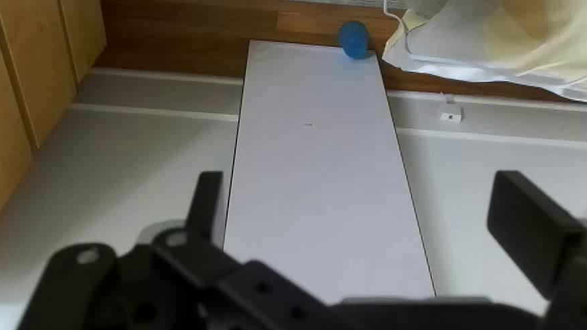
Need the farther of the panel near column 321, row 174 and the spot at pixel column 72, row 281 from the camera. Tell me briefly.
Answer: The panel near column 321, row 174.
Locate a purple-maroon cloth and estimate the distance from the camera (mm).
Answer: No purple-maroon cloth in view, so I can't say.
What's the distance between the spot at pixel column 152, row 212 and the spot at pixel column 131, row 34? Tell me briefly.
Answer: Just about 542 millimetres.
